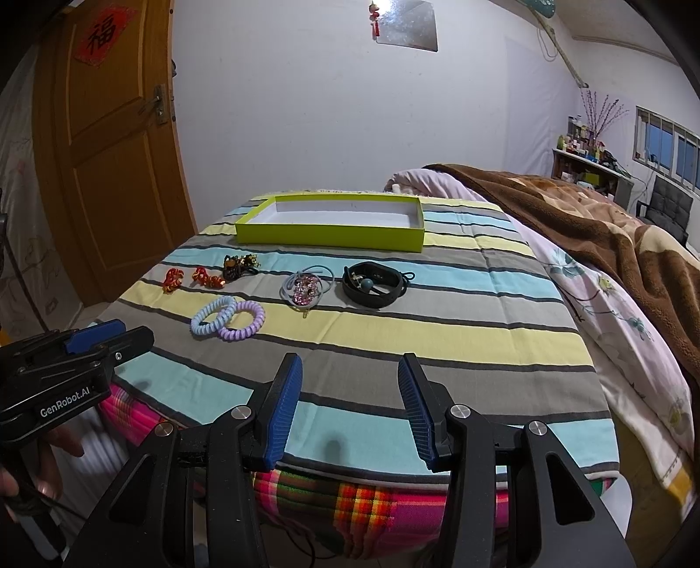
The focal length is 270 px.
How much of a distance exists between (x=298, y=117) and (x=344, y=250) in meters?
1.205

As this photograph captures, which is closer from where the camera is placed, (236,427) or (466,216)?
(236,427)

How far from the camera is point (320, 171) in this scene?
4.476 ft

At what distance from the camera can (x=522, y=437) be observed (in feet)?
0.212

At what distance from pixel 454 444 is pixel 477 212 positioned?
1.653 ft

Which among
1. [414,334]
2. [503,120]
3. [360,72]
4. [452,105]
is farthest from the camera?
[503,120]

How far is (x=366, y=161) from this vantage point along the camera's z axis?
1390 millimetres

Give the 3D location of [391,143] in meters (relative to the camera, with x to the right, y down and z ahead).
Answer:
(0.250, -0.858, 1.358)

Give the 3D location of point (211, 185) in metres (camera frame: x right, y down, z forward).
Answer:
(-0.746, -0.588, 1.246)

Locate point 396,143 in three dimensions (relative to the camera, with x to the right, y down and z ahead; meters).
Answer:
(0.277, -0.863, 1.363)

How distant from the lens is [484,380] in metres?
0.181

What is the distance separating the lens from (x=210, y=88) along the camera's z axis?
0.943 meters

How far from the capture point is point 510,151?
1.530 meters

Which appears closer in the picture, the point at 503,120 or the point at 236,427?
the point at 236,427

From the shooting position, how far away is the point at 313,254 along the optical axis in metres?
0.350

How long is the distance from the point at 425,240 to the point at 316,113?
1.207m

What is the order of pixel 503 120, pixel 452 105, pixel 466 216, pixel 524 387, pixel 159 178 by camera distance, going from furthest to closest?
pixel 503 120, pixel 452 105, pixel 159 178, pixel 466 216, pixel 524 387

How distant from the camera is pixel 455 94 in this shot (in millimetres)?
1231

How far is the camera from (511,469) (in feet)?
0.204

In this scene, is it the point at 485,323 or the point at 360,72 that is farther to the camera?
the point at 360,72

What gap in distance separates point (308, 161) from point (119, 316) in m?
1.298

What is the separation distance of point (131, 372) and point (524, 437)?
11.39 inches

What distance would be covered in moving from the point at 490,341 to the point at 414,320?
0.243 ft
